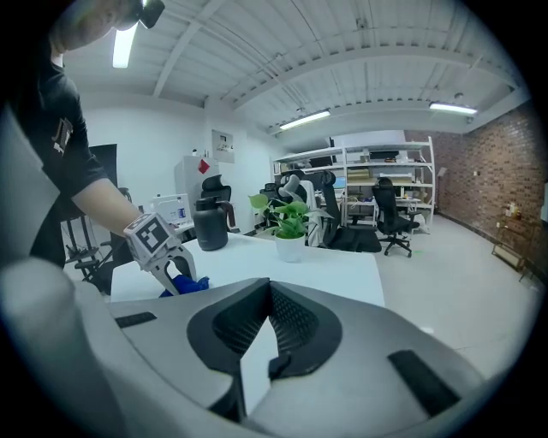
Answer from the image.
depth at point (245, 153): 2.6 m
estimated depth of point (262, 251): 0.5 m
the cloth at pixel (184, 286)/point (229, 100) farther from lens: point (229, 100)
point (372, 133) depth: 2.9 m
